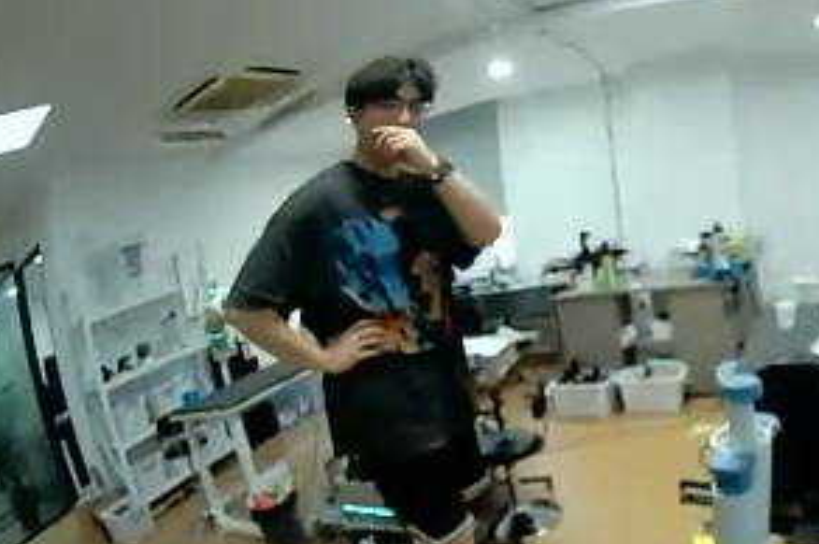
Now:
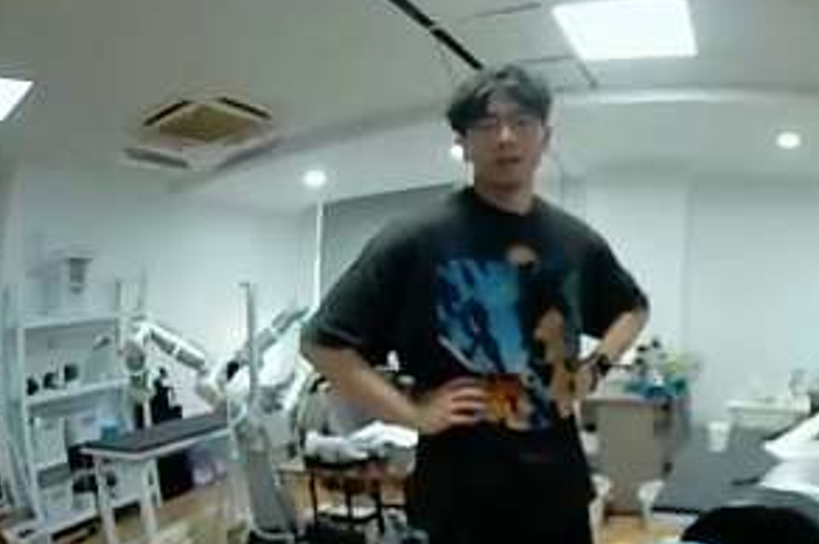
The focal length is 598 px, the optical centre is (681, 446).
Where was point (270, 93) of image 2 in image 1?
[296, 52]
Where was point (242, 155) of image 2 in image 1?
[280, 112]
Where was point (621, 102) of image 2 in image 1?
[652, 3]
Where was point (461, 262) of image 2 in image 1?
moved
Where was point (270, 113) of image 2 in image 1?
[301, 70]
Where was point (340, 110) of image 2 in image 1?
[371, 53]
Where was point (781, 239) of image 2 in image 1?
out of view
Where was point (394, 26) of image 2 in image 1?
out of view
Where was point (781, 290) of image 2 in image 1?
out of view
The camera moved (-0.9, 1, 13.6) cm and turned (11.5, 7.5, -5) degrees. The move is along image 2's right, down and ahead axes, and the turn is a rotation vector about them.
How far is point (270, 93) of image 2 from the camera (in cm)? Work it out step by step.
Same point in image 1: (296, 52)
Lens distortion: too large to triangulate
Estimated depth ≈ 232.5 cm
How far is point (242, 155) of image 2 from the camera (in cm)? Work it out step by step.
Same point in image 1: (280, 112)
Lens distortion: too large to triangulate
Estimated depth ≈ 302.3 cm
